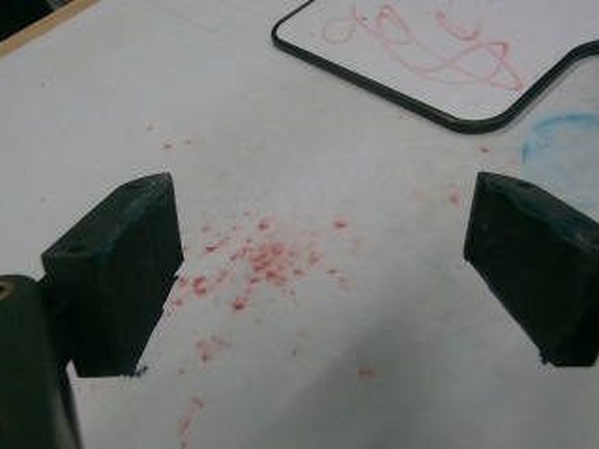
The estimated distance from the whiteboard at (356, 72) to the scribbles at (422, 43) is 3.8 cm.
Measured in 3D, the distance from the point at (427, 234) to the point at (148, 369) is 11.4 cm.
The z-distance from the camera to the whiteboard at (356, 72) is 21.4 cm.
